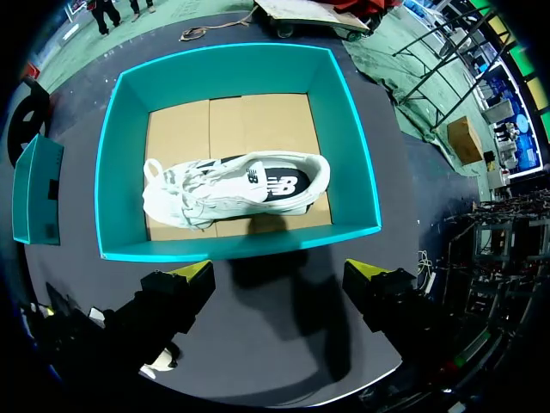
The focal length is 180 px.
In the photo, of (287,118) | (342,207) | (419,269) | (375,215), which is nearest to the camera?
(375,215)

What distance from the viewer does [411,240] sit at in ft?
1.23

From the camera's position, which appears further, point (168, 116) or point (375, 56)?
point (375, 56)

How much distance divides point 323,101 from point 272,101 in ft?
0.36

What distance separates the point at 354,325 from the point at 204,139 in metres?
0.52

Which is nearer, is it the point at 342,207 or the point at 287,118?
the point at 342,207

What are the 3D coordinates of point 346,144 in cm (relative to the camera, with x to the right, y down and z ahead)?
(10.1, -8.0, 25.0)

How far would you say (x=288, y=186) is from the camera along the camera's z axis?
279 millimetres

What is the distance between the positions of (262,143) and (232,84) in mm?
133

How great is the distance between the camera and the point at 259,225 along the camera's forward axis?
30.9cm

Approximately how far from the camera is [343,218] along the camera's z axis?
290mm

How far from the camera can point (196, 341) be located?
265mm

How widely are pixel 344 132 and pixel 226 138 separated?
0.682ft

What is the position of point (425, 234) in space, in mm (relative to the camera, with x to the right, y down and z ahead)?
(1415, 349, 1312)

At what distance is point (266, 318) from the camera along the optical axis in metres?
0.30

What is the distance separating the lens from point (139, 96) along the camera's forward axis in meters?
0.24

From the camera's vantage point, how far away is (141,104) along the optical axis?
25.3 centimetres

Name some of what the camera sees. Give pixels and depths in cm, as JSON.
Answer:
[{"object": "white sneaker", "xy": [237, 188], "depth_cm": 22.7}]
